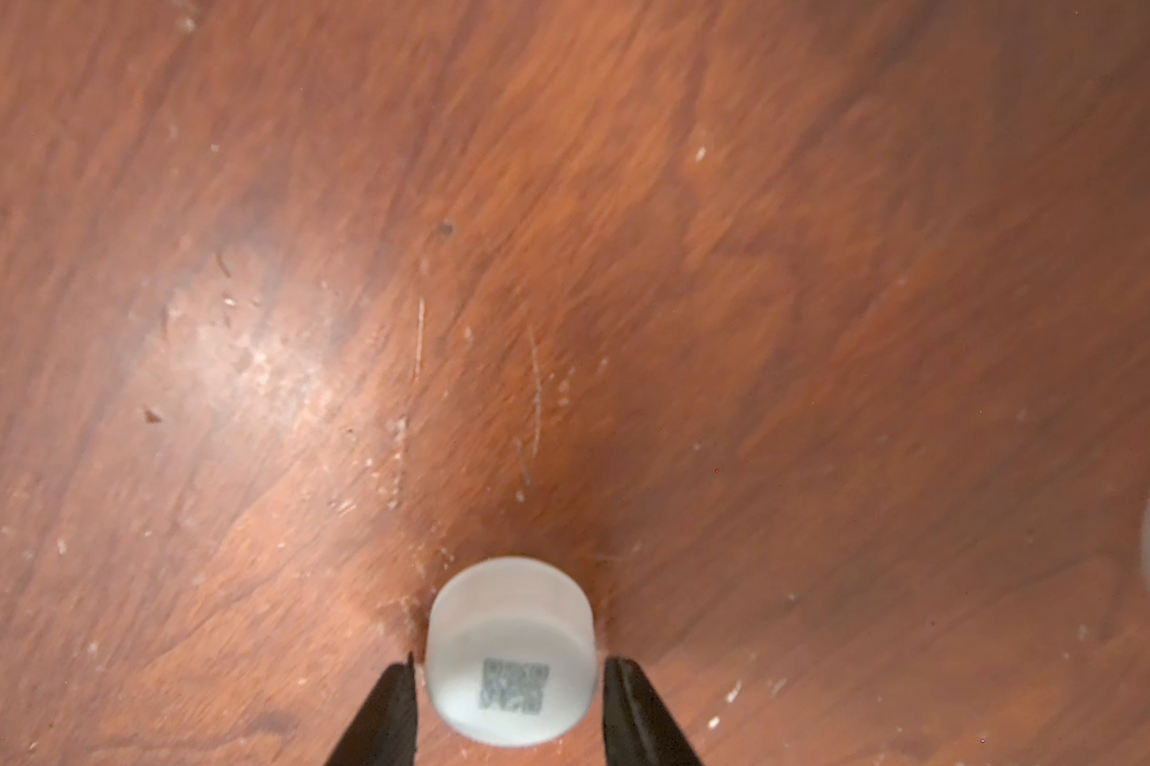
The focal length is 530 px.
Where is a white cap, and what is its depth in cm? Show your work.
Position in the image: (512, 621)
Edges: (426, 651), (595, 651)
Apparent span = 595 - 426 = 169 px
Physical span ≈ 2.8 cm
Distance = focal length · physical span / apparent span = 530 · 2.8 / 169 = 8.8 cm
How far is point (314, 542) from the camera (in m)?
0.09
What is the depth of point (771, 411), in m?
0.09
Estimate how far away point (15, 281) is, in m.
0.08
